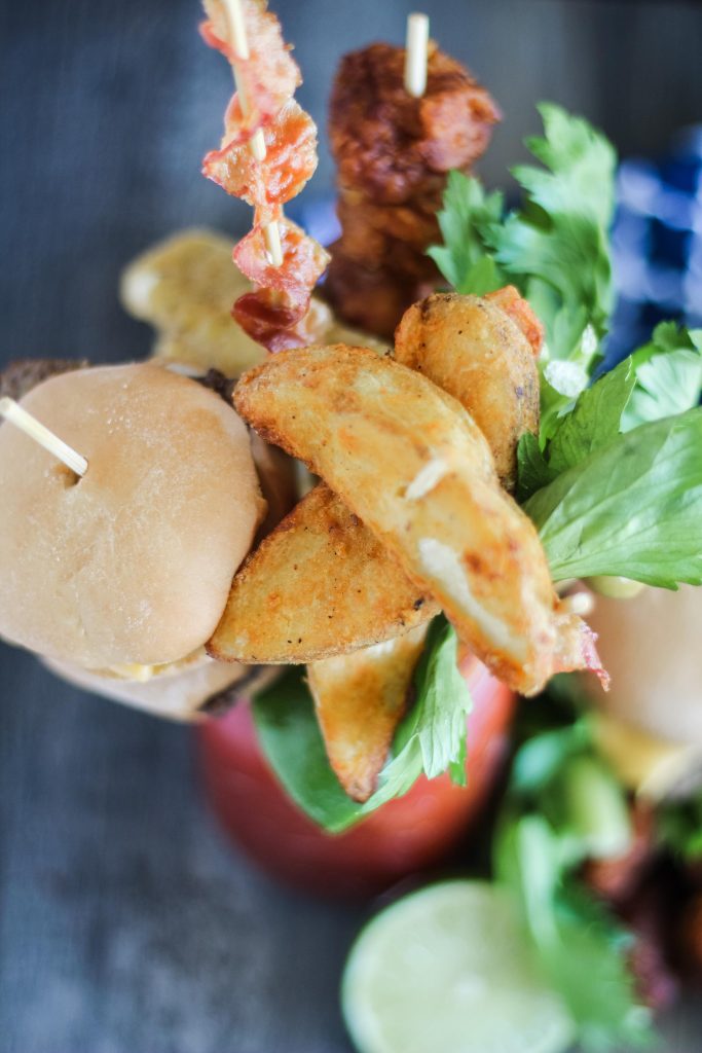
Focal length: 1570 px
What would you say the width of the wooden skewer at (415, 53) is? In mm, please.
5

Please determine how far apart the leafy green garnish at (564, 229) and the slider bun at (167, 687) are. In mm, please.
146

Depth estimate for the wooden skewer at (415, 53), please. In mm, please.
353

